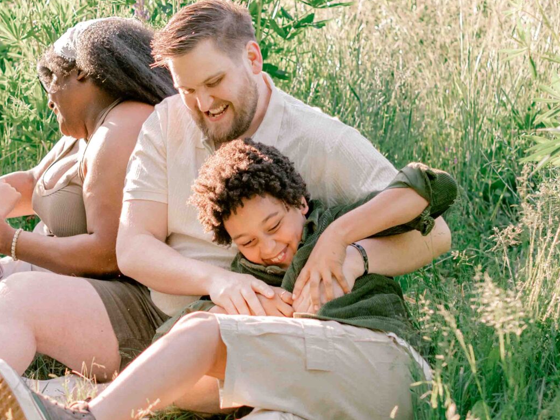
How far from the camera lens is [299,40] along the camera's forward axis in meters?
5.14

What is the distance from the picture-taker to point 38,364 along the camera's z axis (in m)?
4.06

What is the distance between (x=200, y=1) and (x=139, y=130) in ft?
1.48

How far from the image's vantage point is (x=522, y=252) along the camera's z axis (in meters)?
4.38

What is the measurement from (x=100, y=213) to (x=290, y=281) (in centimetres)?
78

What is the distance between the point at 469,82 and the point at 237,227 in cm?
206

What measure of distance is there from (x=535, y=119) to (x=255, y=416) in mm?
1329

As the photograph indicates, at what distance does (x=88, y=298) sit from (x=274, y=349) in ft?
2.59

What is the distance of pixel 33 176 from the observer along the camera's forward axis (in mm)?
4241

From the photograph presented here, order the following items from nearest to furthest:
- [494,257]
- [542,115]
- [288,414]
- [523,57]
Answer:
1. [288,414]
2. [542,115]
3. [494,257]
4. [523,57]

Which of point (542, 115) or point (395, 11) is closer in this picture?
point (542, 115)

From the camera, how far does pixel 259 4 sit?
4679mm

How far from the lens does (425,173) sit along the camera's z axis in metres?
3.29

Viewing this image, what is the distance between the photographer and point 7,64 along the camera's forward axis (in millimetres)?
5007

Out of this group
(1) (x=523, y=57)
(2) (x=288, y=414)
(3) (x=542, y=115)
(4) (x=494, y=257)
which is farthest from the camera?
(1) (x=523, y=57)

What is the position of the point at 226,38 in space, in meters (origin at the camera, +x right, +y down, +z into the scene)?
(-0.15, -0.46, 3.37)

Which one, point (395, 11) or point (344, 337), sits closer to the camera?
point (344, 337)

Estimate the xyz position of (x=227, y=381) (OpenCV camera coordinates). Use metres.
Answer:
(-0.13, 0.41, 3.02)

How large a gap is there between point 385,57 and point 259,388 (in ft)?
8.58

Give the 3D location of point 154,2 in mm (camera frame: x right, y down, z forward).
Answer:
(-469, -777, 4679)

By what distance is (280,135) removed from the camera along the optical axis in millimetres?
3458

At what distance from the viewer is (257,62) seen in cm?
347
